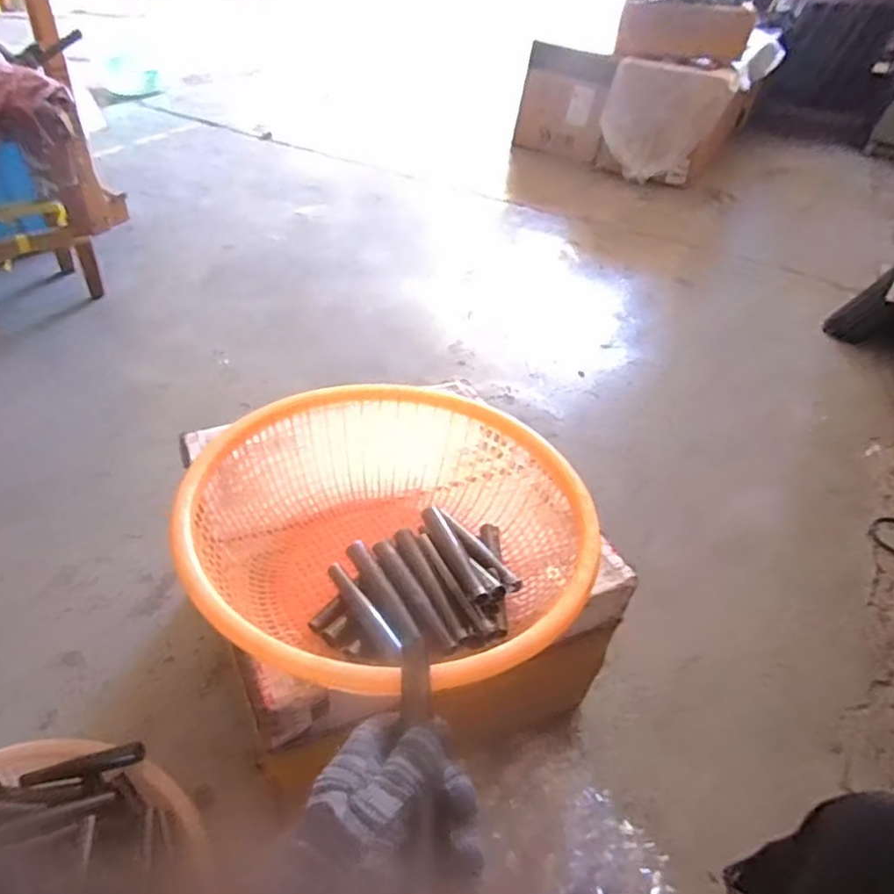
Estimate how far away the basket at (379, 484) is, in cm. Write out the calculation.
Edge pixels: (170, 541), (602, 541)
Physical span ≈ 46.9 cm
Span in the image = 602 - 170 = 432 px
Focal length ≈ 630 px
Depth = focal length × physical span / span in the image = 630 × 46.9 / 432 = 68.4 cm
